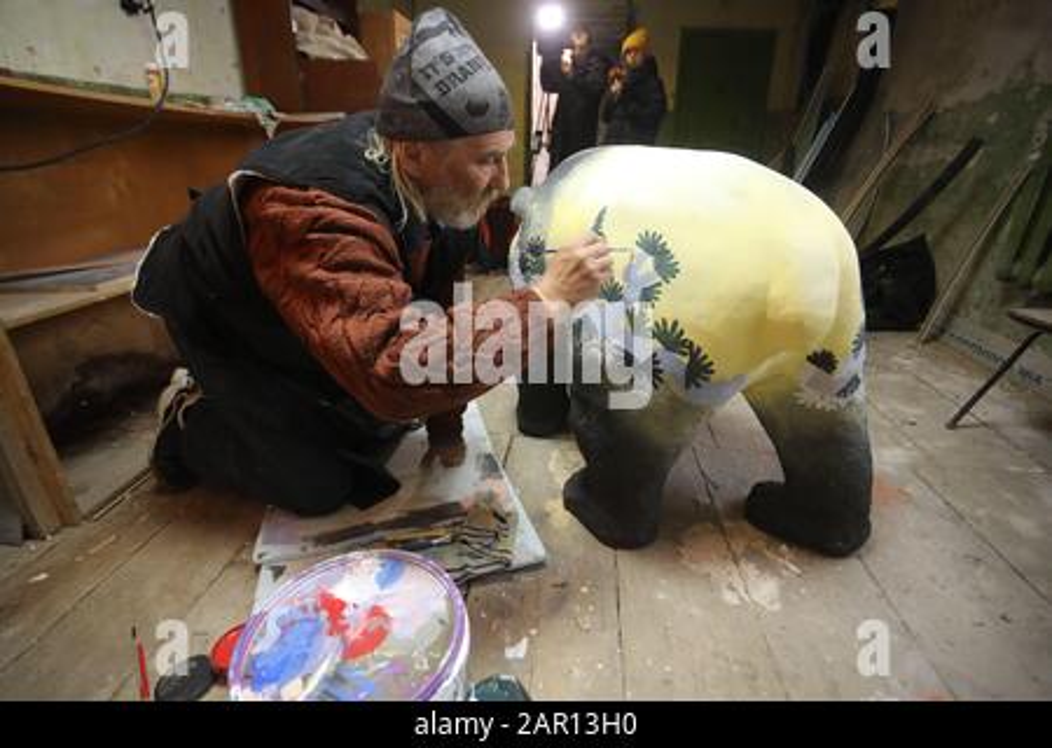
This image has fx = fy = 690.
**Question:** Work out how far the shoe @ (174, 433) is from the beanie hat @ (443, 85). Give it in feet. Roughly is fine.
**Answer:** 4

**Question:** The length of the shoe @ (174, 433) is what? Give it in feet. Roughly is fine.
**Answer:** 1

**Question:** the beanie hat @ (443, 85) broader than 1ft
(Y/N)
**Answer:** N.

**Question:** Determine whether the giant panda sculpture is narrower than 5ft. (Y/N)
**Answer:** Y.

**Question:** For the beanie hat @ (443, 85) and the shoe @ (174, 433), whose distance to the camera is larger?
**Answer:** shoe

